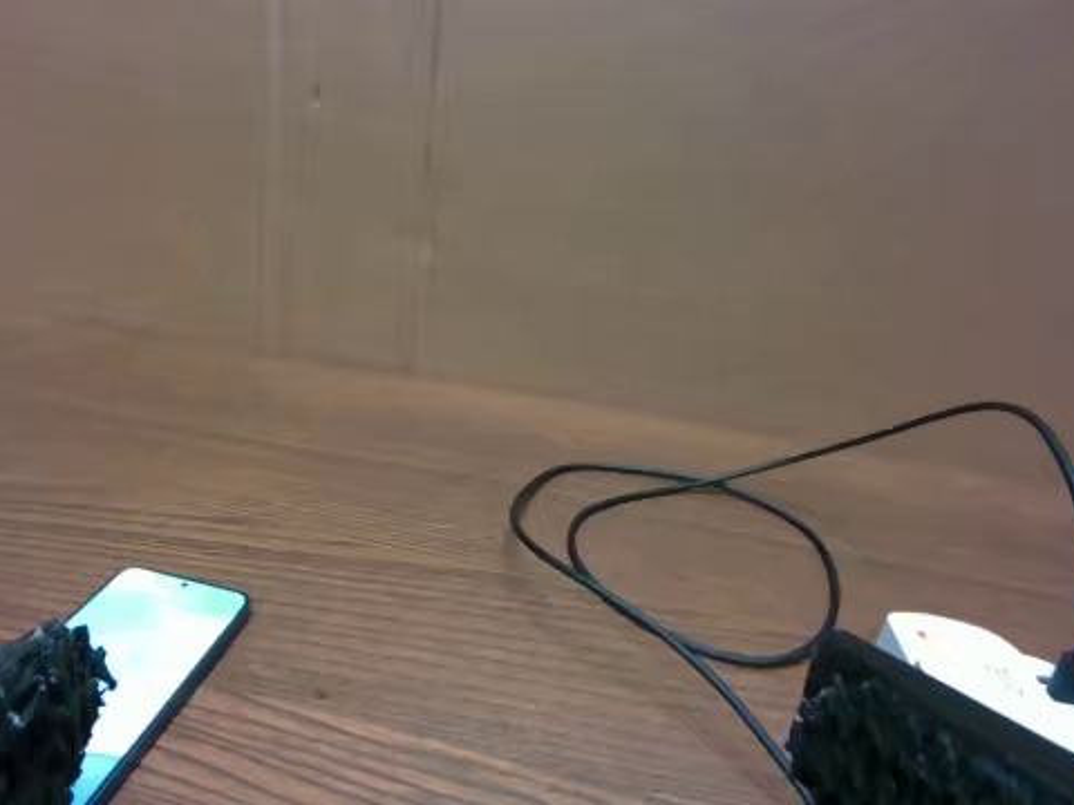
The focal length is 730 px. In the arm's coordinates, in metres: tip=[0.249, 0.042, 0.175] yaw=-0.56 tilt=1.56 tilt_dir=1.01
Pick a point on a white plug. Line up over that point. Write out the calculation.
White plug: at (963, 656)
Going straight down, the gripper lands: below the picture
Error right in the picture: about 0.252 m
Error up in the picture: about 0.189 m
Picture right, in the arm's axes = (cos(yaw), sin(yaw)) = (cos(-0.56), sin(-0.56)) = (0.847, -0.531)
Picture up, in the arm's axes = (-sin(yaw), cos(yaw)) = (0.531, 0.847)
Move = error right * picture right + error up * picture up = 0.252 * (0.847, -0.531) + 0.189 * (0.531, 0.847) = (0.314, 0.026) m
New position = tip + move = (0.249, 0.042) + (0.314, 0.026) = (0.563, 0.068) m
Distance to move = sqrt(0.314^2 + 0.026^2) = 0.315 m
Lined up before moving (within 0.02 m)? 0.315 >= 0.02, so no
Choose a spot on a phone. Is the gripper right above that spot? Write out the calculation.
Phone: at (162, 618)
Going straight down, the gripper lands: below the picture
Error right in the picture: about -0.130 m
Error up in the picture: about 0.197 m
Picture right, in the arm's axes = (cos(yaw), sin(yaw)) = (cos(-0.56), sin(-0.56)) = (0.847, -0.531)
Picture up, in the arm's axes = (-sin(yaw), cos(yaw)) = (0.531, 0.847)
Move = error right * picture right + error up * picture up = -0.130 * (0.847, -0.531) + 0.197 * (0.531, 0.847) = (-0.006, 0.236) m
New position = tip + move = (0.249, 0.042) + (-0.006, 0.236) = (0.243, 0.278) m
Distance to move = sqrt((-0.006)^2 + 0.236^2) = 0.236 m
Lined up (within 0.02 m)? 0.236 >= 0.02, so no
